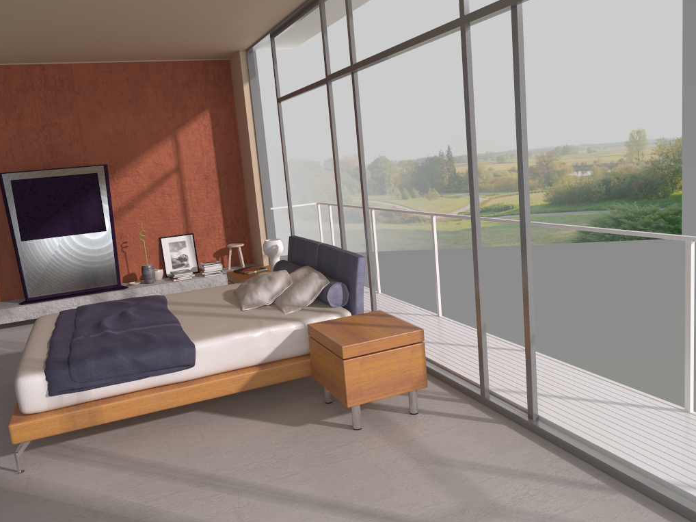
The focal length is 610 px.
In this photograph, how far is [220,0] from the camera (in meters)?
5.45

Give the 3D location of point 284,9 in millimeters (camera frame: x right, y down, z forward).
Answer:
(-630, -2479, 5971)

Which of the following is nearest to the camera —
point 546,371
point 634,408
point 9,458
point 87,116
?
point 634,408

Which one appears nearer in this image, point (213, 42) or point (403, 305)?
point (403, 305)

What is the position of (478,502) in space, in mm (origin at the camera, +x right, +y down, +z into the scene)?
(620, 1150, 2890)

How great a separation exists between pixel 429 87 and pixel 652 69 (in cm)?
790

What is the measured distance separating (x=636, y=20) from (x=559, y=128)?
172 inches

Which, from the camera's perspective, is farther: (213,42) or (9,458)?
(213,42)

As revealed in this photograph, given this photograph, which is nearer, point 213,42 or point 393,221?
point 213,42

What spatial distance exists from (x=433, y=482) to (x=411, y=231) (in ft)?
72.5

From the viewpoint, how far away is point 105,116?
25.8ft

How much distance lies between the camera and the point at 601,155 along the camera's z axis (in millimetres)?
22423

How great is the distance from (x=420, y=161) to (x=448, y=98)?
8.61 feet

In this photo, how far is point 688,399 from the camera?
343 centimetres

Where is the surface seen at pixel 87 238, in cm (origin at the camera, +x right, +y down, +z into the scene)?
(-325, -28, 754)

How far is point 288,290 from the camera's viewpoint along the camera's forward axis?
4.78m

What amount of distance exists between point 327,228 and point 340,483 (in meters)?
23.0

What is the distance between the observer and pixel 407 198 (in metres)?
24.8

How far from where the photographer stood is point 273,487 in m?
3.19

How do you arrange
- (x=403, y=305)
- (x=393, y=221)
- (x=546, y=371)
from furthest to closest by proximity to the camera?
1. (x=393, y=221)
2. (x=403, y=305)
3. (x=546, y=371)

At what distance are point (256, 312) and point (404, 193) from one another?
67.5 ft

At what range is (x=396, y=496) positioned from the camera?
9.86ft

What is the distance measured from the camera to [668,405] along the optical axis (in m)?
3.55
